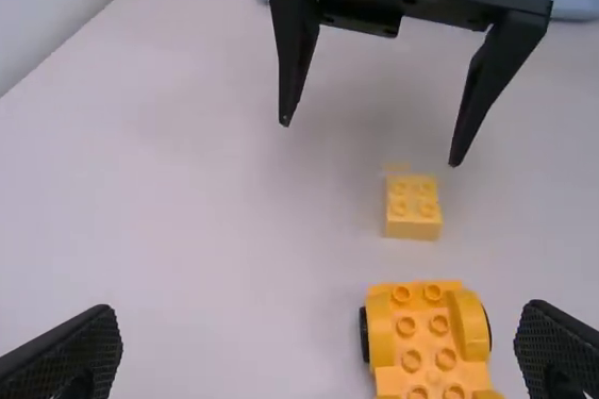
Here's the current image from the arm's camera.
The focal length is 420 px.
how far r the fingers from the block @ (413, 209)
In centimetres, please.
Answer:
16.7 cm
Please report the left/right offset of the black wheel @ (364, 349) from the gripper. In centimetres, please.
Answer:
right: 2.3 cm
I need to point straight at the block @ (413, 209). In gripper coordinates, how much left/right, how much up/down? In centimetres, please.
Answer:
right: 5.7 cm, then down: 5.6 cm
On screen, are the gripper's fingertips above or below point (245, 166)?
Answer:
below
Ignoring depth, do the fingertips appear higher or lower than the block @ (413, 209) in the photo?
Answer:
lower
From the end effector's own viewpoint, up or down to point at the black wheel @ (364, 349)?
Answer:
down
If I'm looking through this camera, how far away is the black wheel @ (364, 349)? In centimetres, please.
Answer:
20.8 cm
